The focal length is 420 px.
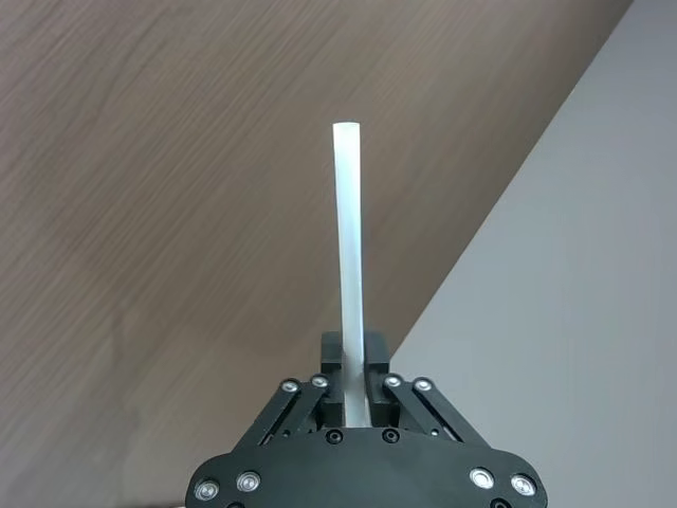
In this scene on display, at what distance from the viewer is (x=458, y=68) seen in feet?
1.632

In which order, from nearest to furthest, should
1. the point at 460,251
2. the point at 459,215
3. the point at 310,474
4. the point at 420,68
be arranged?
the point at 310,474 → the point at 420,68 → the point at 459,215 → the point at 460,251

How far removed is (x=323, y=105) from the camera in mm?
372

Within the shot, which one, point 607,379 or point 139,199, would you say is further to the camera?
point 607,379

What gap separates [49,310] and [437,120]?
44.4 cm

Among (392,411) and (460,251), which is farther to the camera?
(460,251)

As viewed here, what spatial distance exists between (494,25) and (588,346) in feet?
1.506

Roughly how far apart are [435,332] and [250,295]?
15.69 inches

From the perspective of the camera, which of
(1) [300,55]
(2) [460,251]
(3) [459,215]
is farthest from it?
(2) [460,251]

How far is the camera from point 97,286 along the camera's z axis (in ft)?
0.970

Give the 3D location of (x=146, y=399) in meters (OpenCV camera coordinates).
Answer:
(-0.176, 0.132, 0.380)

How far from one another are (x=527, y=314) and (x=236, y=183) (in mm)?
515

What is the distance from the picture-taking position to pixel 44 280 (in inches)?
10.54

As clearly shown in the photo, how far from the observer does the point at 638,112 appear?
2.258 ft

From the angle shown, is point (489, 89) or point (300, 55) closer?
point (300, 55)

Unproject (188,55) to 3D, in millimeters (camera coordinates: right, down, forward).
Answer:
(-97, -131, 270)

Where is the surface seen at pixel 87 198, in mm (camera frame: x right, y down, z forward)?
(-160, -37, 264)

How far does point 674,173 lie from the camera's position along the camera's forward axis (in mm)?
631

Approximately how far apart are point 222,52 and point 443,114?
1.040 ft

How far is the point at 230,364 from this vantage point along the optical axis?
44.5 centimetres

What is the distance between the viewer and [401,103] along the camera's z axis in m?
0.449

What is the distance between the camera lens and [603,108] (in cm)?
71.7

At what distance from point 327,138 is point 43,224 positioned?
0.240 m
